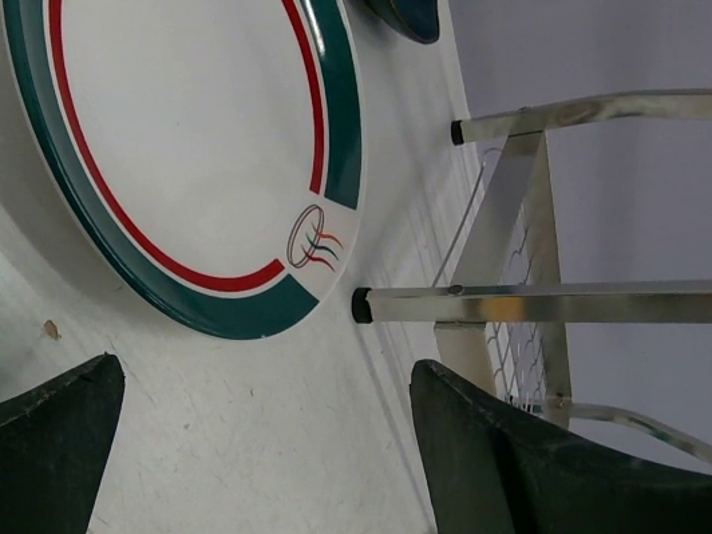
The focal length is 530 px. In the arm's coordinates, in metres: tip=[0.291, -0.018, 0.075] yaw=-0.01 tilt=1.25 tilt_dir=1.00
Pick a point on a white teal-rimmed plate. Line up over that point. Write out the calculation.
White teal-rimmed plate: at (193, 109)
Going straight down, the gripper lands at: (113, 360)
Gap right in the picture ≈ 0.032 m
Gap up in the picture ≈ 0.099 m
Picture right, in the arm's axes = (cos(yaw), sin(yaw)) = (cos(-0.01), sin(-0.01)) = (1.000, -0.010)
Picture up, in the arm's axes = (-sin(yaw), cos(yaw)) = (0.010, 1.000)
Move = gap right × picture right + gap up × picture up = 0.032 × (1.000, -0.010) + 0.099 × (0.010, 1.000) = (0.033, 0.099) m
Target = tip + move = (0.291, -0.018) + (0.033, 0.099) = (0.324, 0.081) m
Length of the move = √(0.033² + 0.099²) = 0.104 m
Lined up before the move (within 0.02 m)? 0.104 ≥ 0.02, so no
